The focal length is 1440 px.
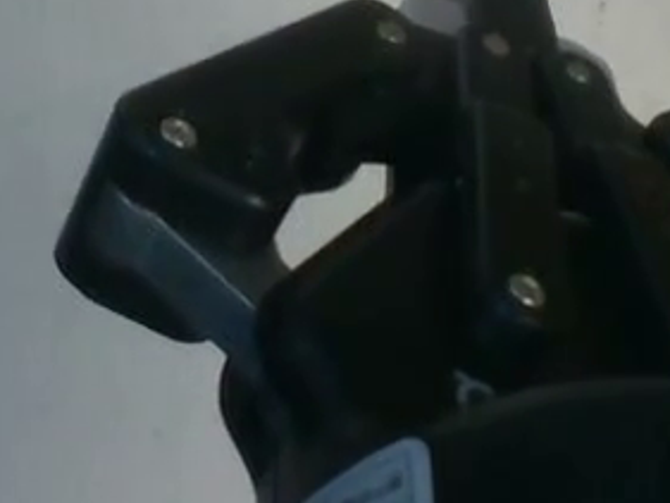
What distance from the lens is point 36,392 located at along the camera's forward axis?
1.615 ft

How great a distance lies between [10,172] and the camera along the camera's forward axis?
0.455 meters

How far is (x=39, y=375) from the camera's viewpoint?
0.490 metres

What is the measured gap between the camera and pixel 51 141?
451 millimetres

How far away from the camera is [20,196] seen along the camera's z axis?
459 mm

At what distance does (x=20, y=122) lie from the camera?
0.448 m

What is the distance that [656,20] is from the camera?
0.453 m

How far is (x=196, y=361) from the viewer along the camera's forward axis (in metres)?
0.493

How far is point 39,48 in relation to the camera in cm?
43.7
